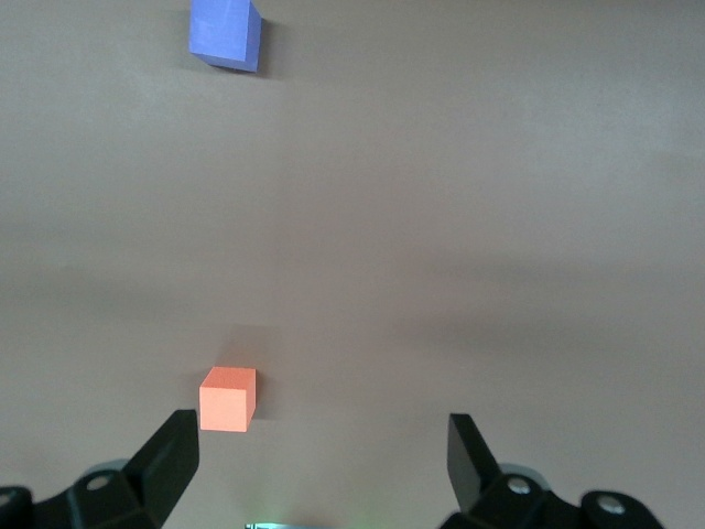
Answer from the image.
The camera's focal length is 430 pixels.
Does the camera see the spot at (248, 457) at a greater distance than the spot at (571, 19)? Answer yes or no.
Yes.

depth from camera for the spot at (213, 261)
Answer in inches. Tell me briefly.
Roughly 22.1 inches.

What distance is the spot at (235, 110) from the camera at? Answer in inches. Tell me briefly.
It's about 20.2 inches away.

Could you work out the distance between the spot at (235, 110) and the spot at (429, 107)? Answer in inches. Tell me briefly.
The distance is about 9.3 inches.

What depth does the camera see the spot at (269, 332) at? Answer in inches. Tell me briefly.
It's roughly 23.1 inches from the lens.

